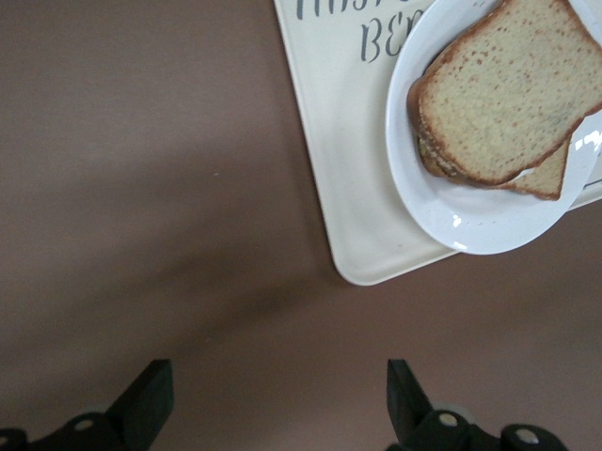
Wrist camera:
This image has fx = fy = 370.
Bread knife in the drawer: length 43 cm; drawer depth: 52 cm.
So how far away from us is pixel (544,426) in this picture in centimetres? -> 44.1 centimetres
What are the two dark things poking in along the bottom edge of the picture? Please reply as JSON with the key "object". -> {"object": "gripper fingers"}
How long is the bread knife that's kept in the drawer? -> The bread knife is 43 cm long.
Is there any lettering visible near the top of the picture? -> Yes, some grey lettering is visible near the top.
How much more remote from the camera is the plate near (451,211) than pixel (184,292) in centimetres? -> 4.4 centimetres
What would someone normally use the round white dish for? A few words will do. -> Serving or holding food
